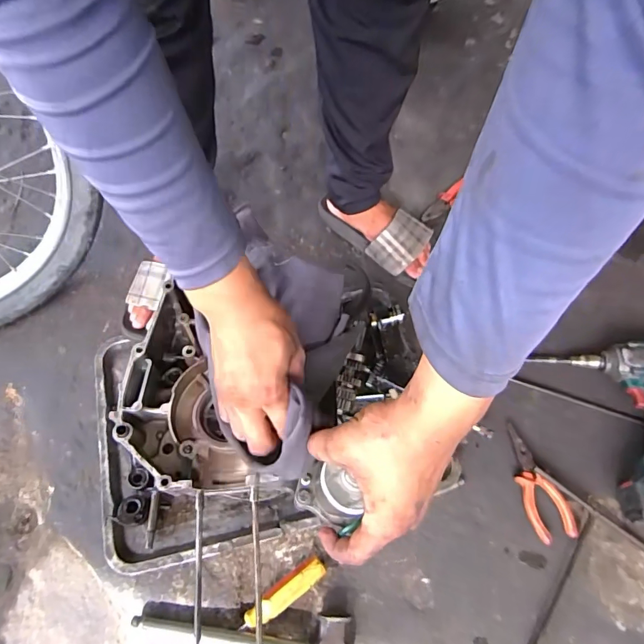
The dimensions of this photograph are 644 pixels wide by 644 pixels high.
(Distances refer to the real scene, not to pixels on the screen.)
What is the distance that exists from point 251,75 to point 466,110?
0.51m

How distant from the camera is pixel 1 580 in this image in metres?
0.53

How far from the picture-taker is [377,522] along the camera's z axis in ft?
0.96

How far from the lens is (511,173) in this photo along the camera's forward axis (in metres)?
0.21

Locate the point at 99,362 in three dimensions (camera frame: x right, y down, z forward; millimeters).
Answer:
(-347, 62, 642)

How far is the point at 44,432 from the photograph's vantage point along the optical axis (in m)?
0.62

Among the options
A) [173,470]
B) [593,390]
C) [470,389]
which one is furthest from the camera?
[593,390]

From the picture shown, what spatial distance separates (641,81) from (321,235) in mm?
674

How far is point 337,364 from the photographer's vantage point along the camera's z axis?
42.1 cm

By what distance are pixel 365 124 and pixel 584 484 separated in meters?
0.63

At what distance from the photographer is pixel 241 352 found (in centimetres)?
33.3

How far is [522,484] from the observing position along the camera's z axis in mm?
617

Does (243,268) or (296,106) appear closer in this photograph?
(243,268)

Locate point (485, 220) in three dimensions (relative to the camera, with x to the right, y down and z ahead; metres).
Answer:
(0.082, -0.051, 0.223)

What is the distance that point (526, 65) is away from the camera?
0.20 m

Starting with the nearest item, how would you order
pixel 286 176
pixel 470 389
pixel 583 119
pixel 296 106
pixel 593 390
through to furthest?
pixel 583 119 < pixel 470 389 < pixel 593 390 < pixel 286 176 < pixel 296 106

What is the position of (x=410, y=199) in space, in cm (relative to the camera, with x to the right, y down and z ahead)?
(17.3, -24.4, 87.4)

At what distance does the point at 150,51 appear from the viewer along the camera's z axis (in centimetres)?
24.9

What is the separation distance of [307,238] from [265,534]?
20.27 inches

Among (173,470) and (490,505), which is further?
(490,505)

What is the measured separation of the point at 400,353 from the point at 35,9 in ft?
1.92

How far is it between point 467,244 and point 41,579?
0.66m

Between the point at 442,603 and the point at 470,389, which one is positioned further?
the point at 442,603
